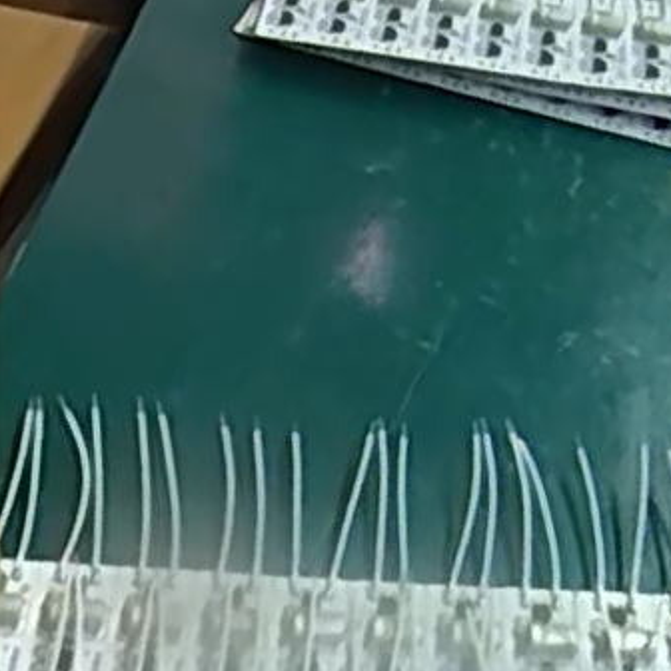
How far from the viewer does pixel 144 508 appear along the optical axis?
32.6 centimetres

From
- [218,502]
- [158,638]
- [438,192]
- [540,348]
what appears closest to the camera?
[158,638]

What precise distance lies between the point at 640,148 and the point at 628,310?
0.080m

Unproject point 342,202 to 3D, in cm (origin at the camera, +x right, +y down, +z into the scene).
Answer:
(0.2, -4.2, 41.0)

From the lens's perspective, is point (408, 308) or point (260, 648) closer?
point (260, 648)

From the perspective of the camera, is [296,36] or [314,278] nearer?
[314,278]

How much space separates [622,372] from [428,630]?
103mm

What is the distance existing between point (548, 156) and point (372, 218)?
69 millimetres

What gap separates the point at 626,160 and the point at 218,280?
0.146 meters

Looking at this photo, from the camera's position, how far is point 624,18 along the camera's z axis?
463mm

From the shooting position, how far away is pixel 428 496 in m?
0.339

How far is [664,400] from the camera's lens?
1.191ft

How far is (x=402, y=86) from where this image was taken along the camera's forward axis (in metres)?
0.452

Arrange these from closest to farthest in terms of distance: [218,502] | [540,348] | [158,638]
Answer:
[158,638] → [218,502] → [540,348]

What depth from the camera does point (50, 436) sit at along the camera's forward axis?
0.333 meters

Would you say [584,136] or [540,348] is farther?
[584,136]

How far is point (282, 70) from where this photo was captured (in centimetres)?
45.7

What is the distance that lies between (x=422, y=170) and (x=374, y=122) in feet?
0.090

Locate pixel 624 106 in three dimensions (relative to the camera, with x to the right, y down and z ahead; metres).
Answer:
(0.098, -0.078, 0.444)

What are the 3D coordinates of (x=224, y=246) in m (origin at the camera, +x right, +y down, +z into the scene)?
(-0.034, -0.027, 0.400)

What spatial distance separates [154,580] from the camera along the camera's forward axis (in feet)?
1.022

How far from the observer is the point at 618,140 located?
0.443m

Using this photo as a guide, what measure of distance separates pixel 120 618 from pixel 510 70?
237mm
